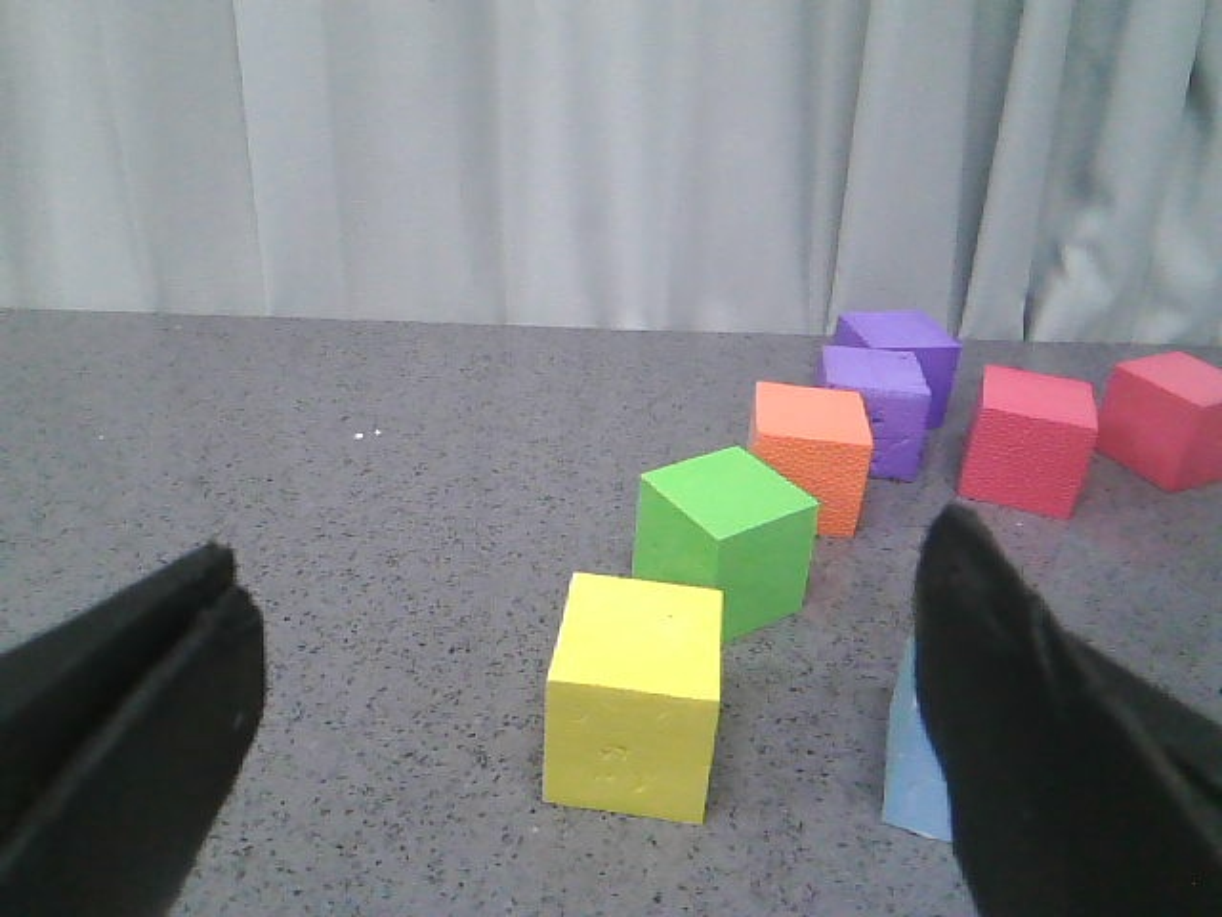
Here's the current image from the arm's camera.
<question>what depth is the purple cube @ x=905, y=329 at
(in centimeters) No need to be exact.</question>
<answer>62 centimetres.</answer>
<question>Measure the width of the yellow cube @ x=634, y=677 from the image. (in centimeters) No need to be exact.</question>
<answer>6 centimetres.</answer>
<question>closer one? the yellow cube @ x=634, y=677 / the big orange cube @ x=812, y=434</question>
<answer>The yellow cube.</answer>
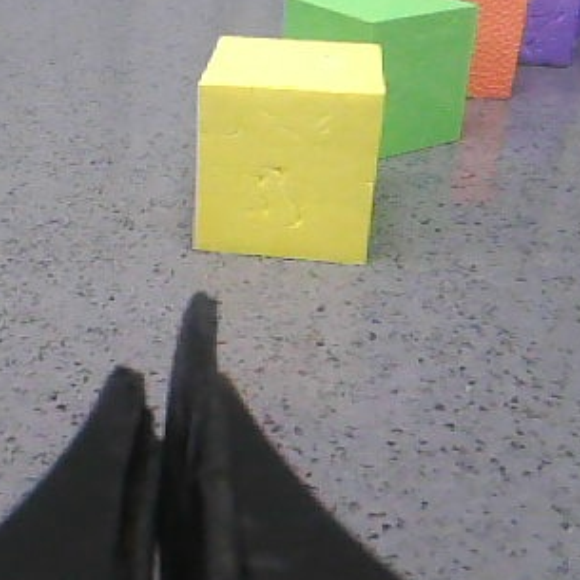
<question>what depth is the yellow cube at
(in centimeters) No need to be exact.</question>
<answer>30 centimetres.</answer>
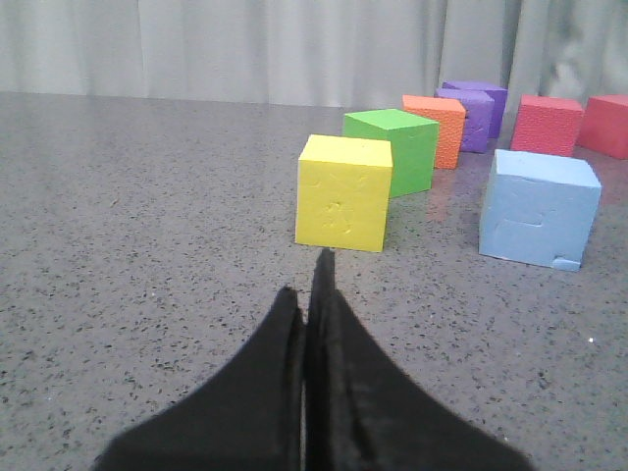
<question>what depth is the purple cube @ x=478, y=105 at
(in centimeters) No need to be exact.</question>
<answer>53 centimetres.</answer>
